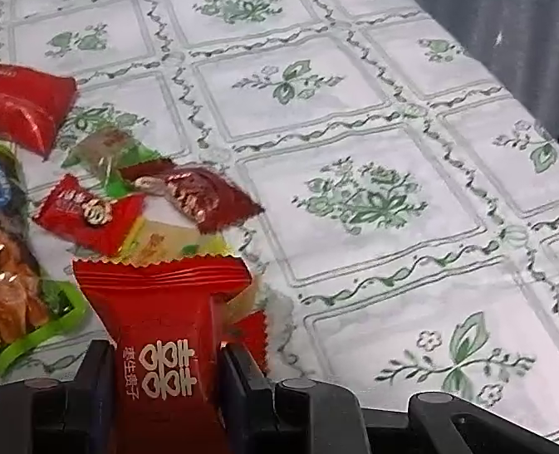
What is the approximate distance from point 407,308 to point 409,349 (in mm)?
17

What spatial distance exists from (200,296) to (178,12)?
0.277 m

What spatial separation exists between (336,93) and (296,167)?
2.40 inches

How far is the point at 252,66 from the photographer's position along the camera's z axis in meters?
0.328

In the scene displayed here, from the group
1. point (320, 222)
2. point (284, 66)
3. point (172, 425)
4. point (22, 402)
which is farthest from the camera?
point (284, 66)

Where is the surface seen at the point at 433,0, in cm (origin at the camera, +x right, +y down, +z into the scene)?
(28.5, -39.3, 102.8)

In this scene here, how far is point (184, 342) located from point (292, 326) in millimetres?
86

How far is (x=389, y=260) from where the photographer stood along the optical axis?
0.235 m

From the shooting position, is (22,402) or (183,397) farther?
(183,397)

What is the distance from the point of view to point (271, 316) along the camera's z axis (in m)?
0.218

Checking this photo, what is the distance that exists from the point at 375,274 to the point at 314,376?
0.049 m

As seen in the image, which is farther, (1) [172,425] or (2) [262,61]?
(2) [262,61]

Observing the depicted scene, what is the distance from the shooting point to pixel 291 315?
21.8 cm

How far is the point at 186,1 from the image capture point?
376 mm

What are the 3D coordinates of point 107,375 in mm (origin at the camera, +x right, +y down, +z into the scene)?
(-32, 29, 113)

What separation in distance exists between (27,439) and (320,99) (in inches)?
10.08

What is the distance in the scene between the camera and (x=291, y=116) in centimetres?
29.8

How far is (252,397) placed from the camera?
0.338 feet

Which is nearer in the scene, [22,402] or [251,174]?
[22,402]

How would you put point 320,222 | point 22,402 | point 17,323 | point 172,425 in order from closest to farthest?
point 22,402, point 172,425, point 17,323, point 320,222

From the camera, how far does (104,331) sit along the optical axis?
0.696 ft

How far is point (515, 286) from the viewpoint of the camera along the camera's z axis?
224 millimetres

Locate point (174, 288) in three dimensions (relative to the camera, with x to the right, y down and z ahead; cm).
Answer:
(-2.4, 1.4, 14.0)
